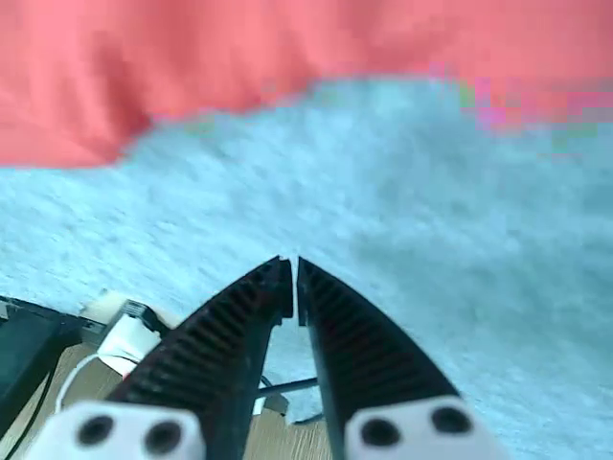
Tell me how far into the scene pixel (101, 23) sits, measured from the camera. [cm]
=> 10.9 cm.
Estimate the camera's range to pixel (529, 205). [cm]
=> 11.1 cm.
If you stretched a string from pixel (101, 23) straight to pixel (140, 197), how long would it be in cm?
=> 6.7 cm.
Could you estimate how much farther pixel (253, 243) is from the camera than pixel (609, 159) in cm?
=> 6.5 cm.
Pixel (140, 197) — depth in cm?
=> 16.1 cm.
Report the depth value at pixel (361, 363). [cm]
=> 9.3 cm.
